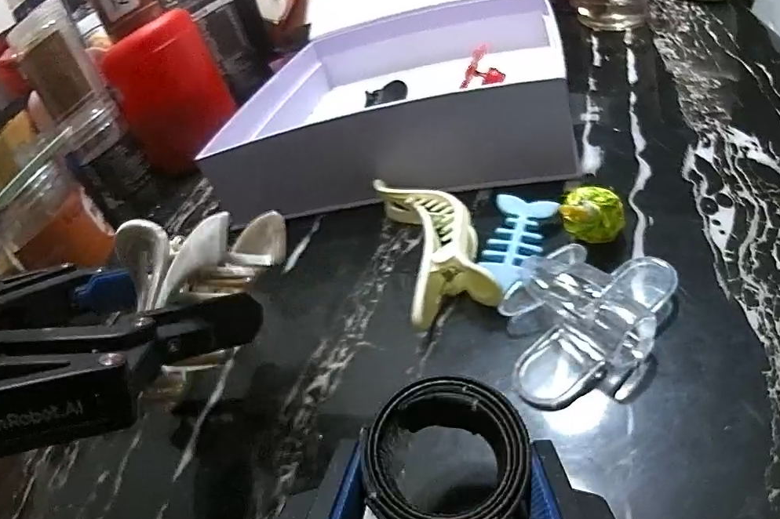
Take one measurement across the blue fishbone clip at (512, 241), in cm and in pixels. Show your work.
Physical size: about 2.4 cm
Edge pixels: (491, 235), (541, 249)
Size in pixels = sqrt((541 - 491)^2 + (249 - 235)^2) = 52 px
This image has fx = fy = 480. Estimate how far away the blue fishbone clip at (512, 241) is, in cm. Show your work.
Distance from the camera = focal length * physical size / size in pixels = 480 * 2.4 / 52 = 22.2 cm
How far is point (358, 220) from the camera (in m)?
0.26
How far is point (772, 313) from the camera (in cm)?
15.8
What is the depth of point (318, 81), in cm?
39.9
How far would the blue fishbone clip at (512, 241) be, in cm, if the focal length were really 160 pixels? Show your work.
Distance from the camera = focal length * physical size / size in pixels = 160 * 2.4 / 52 = 7.4 cm
